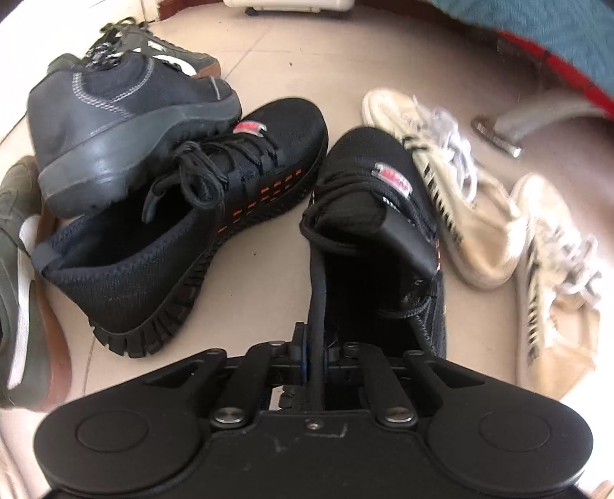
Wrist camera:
Give me the range from the camera to the spot at [221, 247]. Answer in inches.
Answer: Looks like 8.9 inches.
Compute the depth of the spot at [252, 331] in camera coordinates. Answer in inches.
Answer: Looks like 7.8 inches.
How far away from the viewer does the spot at [505, 276] sit, in inches?
Answer: That's 8.1 inches.
What's the range from the camera to the spot at [326, 54], in inches?
Answer: The camera is 16.8 inches from the spot at [326, 54].
How far away does the spot at [317, 87] sit from the point where this was shot, in inches?
Answer: Approximately 14.2 inches.
Give me the depth of the spot at [467, 145]. Answer in inches.
Answer: Looks like 9.4 inches.
How much distance separates the camera from the spot at [392, 387], in inches?
Answer: About 2.8 inches from the camera.
